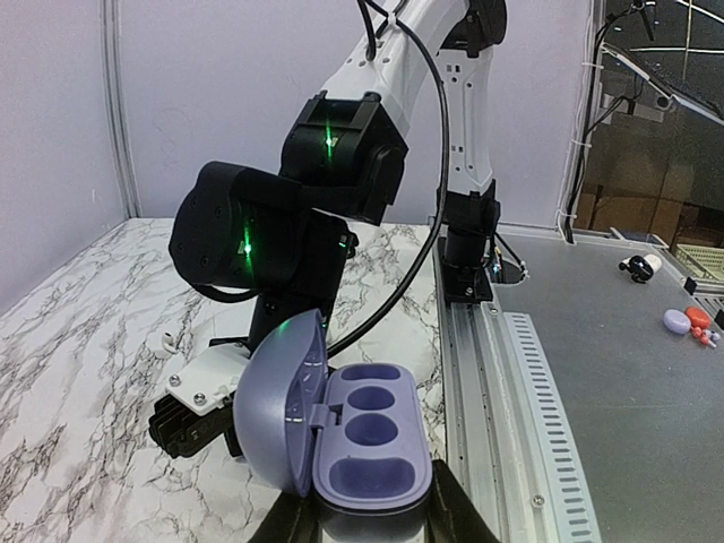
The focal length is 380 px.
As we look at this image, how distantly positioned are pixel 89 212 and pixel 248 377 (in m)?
0.868

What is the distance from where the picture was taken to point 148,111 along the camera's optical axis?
2.349 ft

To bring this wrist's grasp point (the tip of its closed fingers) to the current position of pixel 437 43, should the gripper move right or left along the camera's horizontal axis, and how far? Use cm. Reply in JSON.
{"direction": "right", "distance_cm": 5.6}

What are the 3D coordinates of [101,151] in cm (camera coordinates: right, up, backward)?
(-61.5, 29.4, -69.5)

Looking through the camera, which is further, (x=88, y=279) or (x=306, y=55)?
(x=306, y=55)

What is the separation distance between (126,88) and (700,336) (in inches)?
48.13

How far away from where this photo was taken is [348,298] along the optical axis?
1.675 ft

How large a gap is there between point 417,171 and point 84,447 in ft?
2.305

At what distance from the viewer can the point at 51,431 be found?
280mm

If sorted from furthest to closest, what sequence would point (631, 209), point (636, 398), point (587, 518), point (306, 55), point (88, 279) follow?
point (631, 209), point (306, 55), point (88, 279), point (636, 398), point (587, 518)

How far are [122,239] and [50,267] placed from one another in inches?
6.72

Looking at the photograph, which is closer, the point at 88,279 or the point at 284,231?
the point at 284,231

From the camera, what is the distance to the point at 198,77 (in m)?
0.674

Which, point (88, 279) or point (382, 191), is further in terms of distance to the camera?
point (88, 279)

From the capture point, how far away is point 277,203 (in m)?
0.206

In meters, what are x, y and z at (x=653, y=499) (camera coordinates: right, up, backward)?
(0.257, -0.199, -0.238)

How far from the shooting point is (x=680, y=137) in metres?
1.963

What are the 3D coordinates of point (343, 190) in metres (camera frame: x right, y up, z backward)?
(-0.016, 0.055, -0.233)

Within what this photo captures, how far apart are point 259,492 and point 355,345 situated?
0.200 metres

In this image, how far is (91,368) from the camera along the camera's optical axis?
1.207 ft

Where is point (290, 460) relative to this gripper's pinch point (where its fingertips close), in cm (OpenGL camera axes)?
(-1.6, 1.9, 2.7)

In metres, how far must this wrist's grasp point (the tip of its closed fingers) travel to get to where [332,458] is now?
0.021

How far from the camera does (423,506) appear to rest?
2.79 inches

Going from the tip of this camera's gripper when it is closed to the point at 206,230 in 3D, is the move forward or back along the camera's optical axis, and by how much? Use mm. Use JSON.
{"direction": "forward", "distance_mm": 97}

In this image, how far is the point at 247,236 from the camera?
0.190 metres

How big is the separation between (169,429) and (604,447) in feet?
1.209

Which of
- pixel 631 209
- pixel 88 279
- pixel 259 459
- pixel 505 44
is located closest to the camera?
pixel 259 459
